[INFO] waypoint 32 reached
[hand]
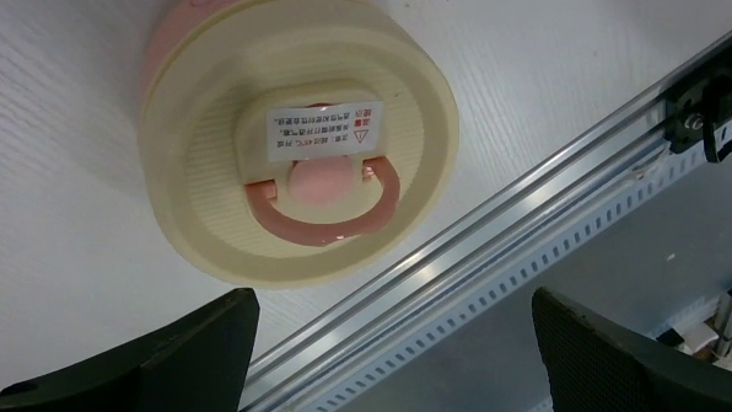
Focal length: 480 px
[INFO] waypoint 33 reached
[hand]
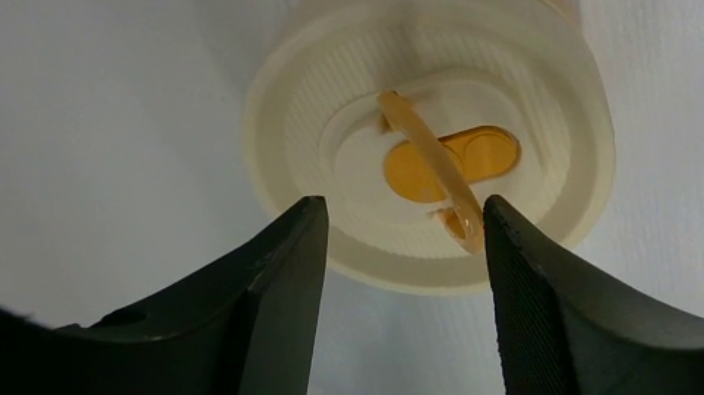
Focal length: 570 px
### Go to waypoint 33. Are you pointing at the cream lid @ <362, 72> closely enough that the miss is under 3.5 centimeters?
Yep.

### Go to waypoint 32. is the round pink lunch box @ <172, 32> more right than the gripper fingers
Nope.

